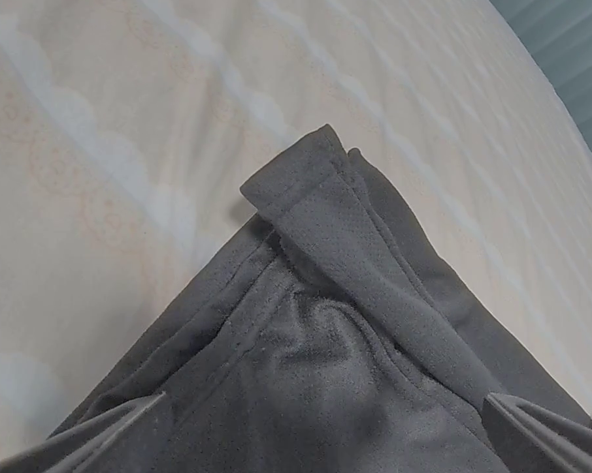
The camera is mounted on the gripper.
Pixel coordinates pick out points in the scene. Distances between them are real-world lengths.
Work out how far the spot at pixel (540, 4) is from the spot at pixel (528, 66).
About 57.8 centimetres apart.

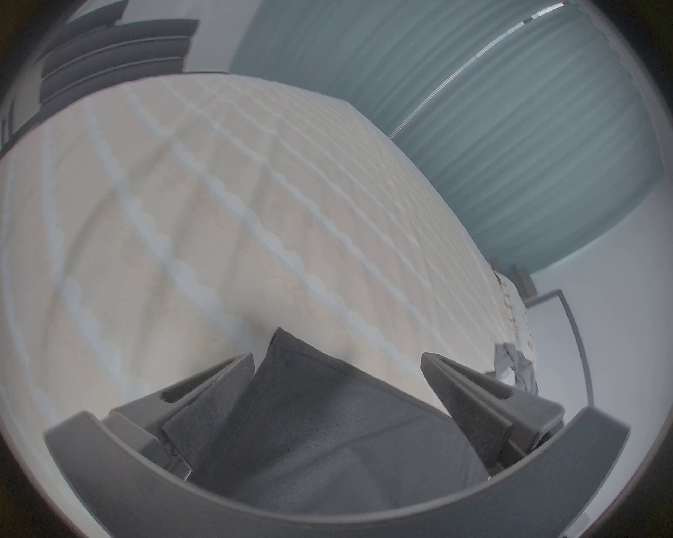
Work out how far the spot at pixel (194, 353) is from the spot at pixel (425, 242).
About 43.8 centimetres apart.

